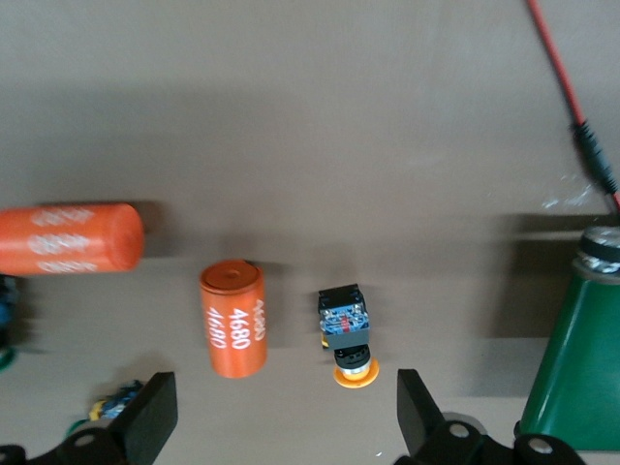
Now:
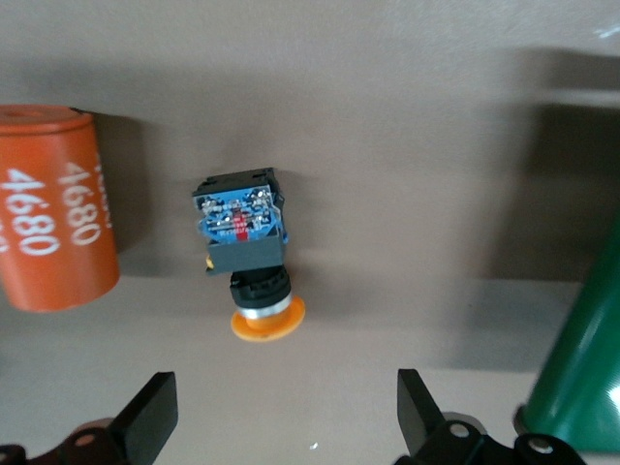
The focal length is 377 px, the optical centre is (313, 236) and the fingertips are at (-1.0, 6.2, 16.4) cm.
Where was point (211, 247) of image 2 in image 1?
[328, 336]
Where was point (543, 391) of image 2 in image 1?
[532, 407]
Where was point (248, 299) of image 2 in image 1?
[347, 363]
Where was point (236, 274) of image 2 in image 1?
[341, 350]
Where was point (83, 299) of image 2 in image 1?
[256, 369]
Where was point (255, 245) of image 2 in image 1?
[353, 334]
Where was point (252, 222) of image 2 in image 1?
[352, 322]
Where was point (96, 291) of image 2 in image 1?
[261, 363]
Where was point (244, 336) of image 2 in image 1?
[344, 385]
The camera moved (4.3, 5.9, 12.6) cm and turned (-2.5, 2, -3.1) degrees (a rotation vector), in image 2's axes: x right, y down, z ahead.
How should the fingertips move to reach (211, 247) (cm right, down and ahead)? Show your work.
In image 1: (328, 336)
Lens distortion: small
Corrected for the turn = (328, 336) rotated by (2.5, -2, 3.1) degrees = (310, 319)
Disparity in x = 310 - 211 = 99 px
Pixels from centre = 310 - 313 = -3 px
Depth = (focal length * move right - pixels from centre * move ahead) / disparity = (377 * 4.3 - (-3) * 12.6) / 99 = (1621.1 - (-37.8)) / 99 = 1658.9 / 99 = 16.8 cm
Right of the camera = (x - centre x) * depth / focal length = (211 - 313) * 16.8 / 377 = -4.5 cm
Down from the camera = (y - centre y) * depth / focal length = (247 - 236) * 16.8 / 377 = 0.5 cm
Offset = (right, down, depth) - fingertips = (-4.5, 0.5, 16.8) - (-1.0, 6.2, 16.4) = (-3.5, -5.7, 0.4) cm
Between the fingers? no
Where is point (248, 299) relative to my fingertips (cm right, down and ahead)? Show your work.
In image 1: (347, 363)
Lens distortion: small
Corrected for the turn = (347, 363) rotated by (2.5, -2, 3.1) degrees = (327, 346)
Disparity in x = 327 - 248 = 79 px
Pixels from centre = 327 - 313 = 14 px
Depth = (focal length * move right - pixels from centre * move ahead) / disparity = (377 * 4.3 - 14 * 12.6) / 79 = (1621.1 - 176.4) / 79 = 1444.7 / 79 = 18.3 cm
Right of the camera = (x - centre x) * depth / focal length = (248 - 313) * 18.3 / 377 = -3.2 cm
Down from the camera = (y - centre y) * depth / focal length = (299 - 236) * 18.3 / 377 = 3.1 cm
Offset = (right, down, depth) - fingertips = (-3.2, 3.1, 18.3) - (-1.0, 6.2, 16.4) = (-2.2, -3.1, 1.9) cm
Between the fingers? no
